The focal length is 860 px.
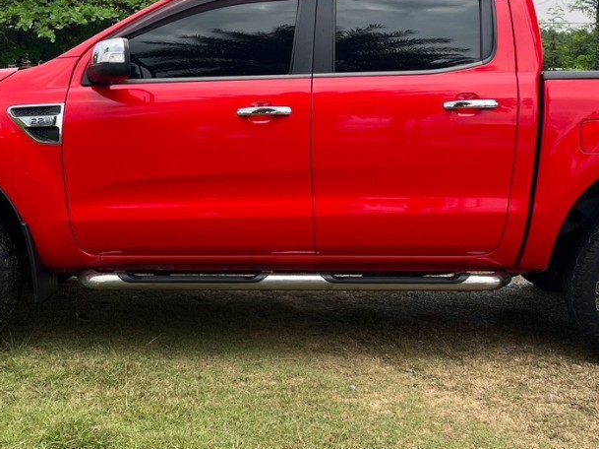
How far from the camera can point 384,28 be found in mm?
3981

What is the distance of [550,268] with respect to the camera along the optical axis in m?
4.75

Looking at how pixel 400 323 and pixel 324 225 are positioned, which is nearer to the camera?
pixel 324 225

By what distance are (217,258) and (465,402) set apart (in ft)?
4.27

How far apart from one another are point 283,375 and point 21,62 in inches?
818

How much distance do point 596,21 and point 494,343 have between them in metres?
28.9

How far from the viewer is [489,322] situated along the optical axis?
4.88m

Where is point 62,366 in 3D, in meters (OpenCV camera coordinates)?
(-1.05, 0.62, 3.94)

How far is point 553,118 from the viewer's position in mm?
3813

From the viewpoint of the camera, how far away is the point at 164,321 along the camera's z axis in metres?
4.79

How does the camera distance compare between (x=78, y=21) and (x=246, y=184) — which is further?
(x=78, y=21)

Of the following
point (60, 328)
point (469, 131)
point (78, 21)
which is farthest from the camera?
point (78, 21)

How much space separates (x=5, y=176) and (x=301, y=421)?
71.6 inches

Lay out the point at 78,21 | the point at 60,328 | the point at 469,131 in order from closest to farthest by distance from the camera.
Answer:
the point at 469,131
the point at 60,328
the point at 78,21

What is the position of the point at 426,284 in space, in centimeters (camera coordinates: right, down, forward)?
(59, 27, 398)

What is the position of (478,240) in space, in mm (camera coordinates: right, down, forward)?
(826, 73, 3946)

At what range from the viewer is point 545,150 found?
151 inches

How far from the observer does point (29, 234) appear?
13.3 ft

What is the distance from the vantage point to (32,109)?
13.1 ft

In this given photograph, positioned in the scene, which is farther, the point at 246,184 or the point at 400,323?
the point at 400,323

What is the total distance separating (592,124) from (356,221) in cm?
116

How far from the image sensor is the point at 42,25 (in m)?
21.1

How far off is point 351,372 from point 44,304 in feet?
6.85
